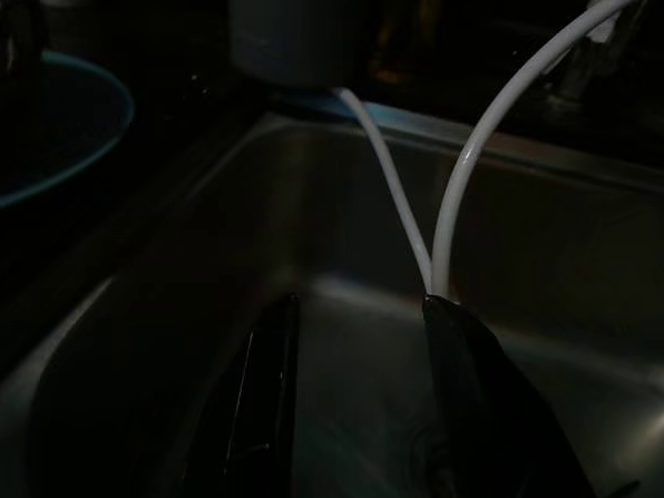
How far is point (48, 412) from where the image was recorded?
178mm

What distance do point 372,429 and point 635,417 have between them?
0.255 metres

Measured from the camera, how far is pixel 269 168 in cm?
37.5

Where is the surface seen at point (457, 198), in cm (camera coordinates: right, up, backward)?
(7.4, 3.0, -26.7)

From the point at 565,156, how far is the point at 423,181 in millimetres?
121

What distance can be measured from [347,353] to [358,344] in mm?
16

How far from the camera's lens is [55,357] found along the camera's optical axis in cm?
18.4

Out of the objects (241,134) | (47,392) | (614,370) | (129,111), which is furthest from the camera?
(614,370)

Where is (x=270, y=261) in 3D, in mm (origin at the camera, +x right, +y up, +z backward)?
(-61, -11, -438)

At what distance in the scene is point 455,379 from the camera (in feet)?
0.285

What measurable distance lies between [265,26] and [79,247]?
0.223 meters

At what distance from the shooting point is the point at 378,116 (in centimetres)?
39.7

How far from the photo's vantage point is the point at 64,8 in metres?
0.436

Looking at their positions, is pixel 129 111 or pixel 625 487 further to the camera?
pixel 625 487

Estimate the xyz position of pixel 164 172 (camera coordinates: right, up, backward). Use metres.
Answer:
(-0.101, 0.046, -0.267)

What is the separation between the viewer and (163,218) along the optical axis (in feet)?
0.847

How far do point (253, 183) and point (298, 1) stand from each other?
139mm

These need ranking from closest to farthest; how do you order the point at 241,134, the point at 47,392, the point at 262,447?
the point at 262,447, the point at 47,392, the point at 241,134

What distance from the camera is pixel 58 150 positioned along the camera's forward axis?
20.5cm

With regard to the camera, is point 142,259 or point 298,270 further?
point 298,270

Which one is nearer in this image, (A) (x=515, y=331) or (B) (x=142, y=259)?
(B) (x=142, y=259)

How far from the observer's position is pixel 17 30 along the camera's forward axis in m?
0.185

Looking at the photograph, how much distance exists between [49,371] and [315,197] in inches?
10.74
